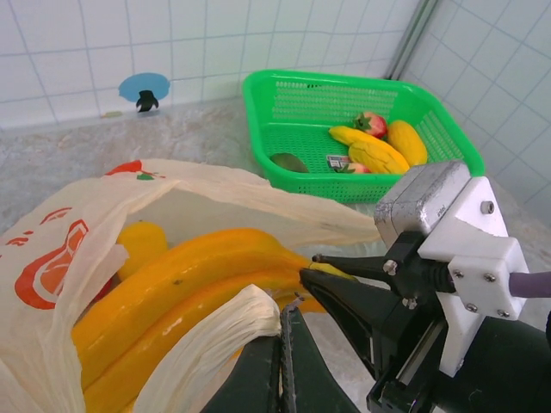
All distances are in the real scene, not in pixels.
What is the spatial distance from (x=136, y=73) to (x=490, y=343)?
0.623m

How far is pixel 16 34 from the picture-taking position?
1.515ft

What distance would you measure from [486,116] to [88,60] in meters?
0.789

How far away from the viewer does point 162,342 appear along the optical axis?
231 mm

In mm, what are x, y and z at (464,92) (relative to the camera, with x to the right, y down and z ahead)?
(432, -263, 760)

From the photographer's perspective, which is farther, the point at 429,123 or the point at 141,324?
the point at 429,123

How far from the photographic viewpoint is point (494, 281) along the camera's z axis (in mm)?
96

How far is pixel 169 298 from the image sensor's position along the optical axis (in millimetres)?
234

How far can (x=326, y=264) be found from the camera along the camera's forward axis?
22.3cm

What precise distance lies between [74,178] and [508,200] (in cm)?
76.1

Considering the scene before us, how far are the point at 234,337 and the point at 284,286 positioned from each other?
0.538ft

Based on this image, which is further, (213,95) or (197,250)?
(213,95)

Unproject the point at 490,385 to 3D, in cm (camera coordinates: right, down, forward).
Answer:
(8.9, 7.3, 13.8)

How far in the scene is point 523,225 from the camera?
23.90 inches

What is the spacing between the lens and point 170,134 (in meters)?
0.585

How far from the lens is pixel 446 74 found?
0.786 meters

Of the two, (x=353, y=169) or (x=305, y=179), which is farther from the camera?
(x=353, y=169)

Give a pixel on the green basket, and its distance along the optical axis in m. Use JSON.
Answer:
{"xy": [344, 79], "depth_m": 0.622}
